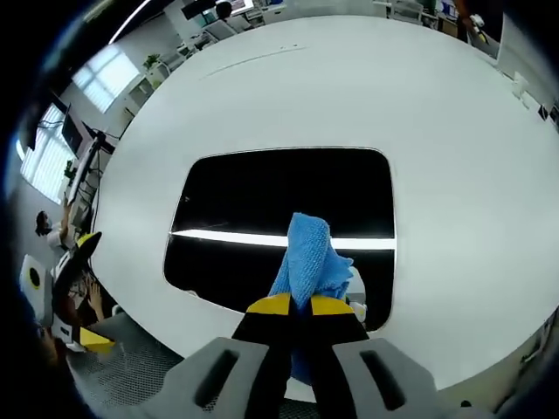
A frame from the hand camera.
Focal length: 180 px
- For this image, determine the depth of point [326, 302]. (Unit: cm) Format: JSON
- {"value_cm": 8.9}
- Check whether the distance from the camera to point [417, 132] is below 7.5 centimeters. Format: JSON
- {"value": false}
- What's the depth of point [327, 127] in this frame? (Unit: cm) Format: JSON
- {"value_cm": 18.6}
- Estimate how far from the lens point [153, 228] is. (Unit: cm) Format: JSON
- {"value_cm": 20.0}
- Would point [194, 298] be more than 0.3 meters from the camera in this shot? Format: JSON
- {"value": false}
